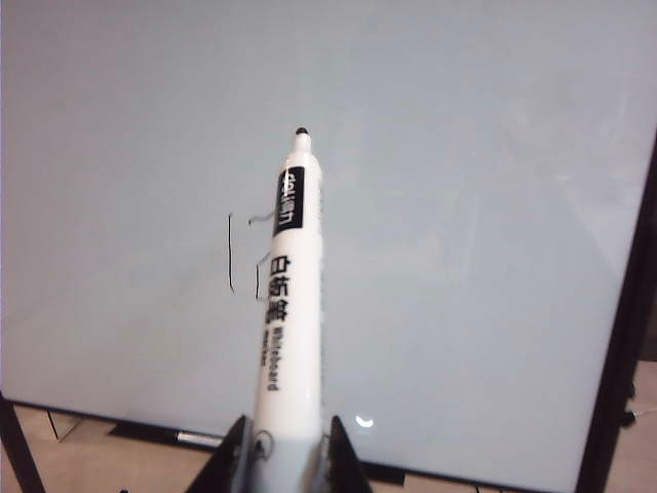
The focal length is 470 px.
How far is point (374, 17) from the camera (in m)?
0.571
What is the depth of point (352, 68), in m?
0.598
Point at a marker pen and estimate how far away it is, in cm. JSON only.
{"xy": [290, 307], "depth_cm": 12.0}
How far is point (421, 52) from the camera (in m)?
0.573
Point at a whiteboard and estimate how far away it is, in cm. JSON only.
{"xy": [462, 205], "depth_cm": 62.9}
